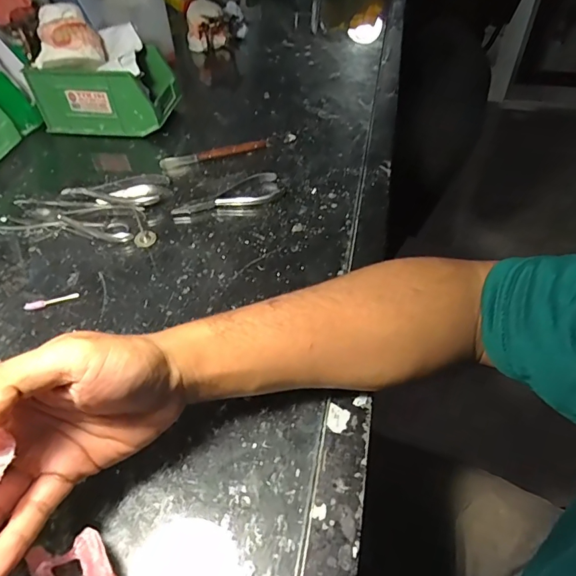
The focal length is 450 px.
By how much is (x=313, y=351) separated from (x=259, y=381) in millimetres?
42

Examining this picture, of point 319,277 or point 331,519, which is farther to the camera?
point 319,277

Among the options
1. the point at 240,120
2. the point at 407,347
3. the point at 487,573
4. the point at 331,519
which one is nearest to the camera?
the point at 331,519

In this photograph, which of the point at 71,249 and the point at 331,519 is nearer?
the point at 331,519

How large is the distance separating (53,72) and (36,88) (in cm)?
3.9

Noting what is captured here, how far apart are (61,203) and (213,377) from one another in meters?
0.35

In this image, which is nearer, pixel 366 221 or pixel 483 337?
pixel 483 337

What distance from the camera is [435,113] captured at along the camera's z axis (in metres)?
1.18

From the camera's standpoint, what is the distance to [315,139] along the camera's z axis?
603mm

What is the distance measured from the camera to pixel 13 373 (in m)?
0.22

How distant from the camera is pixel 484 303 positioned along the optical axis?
1.055 feet

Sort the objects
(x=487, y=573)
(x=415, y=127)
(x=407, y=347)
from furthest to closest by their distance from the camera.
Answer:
(x=415, y=127) > (x=487, y=573) > (x=407, y=347)

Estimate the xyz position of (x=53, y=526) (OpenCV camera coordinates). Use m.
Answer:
(-0.150, 0.152, 0.290)

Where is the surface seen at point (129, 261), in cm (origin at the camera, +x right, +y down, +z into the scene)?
(-15.8, -2.6, 45.3)

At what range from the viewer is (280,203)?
1.656ft

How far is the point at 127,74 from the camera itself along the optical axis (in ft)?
1.86

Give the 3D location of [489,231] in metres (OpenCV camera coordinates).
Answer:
(0.724, -0.205, 1.628)

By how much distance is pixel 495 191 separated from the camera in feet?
4.91

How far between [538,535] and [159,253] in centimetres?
47.1

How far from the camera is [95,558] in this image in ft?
0.84

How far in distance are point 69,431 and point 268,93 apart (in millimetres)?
589

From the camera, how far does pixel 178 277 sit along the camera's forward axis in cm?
43.8

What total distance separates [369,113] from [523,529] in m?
0.54
